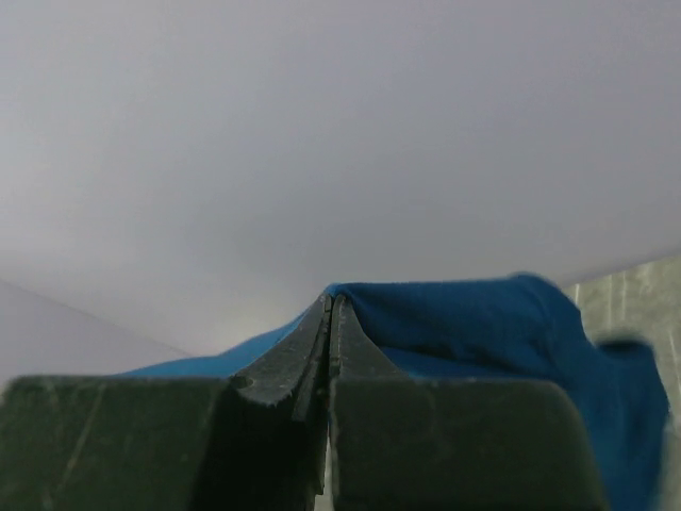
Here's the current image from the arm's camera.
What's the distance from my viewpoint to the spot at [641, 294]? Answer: Approximately 0.571 m.
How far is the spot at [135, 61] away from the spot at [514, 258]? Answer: Approximately 0.531 m.
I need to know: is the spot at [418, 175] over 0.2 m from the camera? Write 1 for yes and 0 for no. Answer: 1
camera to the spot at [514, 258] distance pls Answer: Approximately 0.610 m.
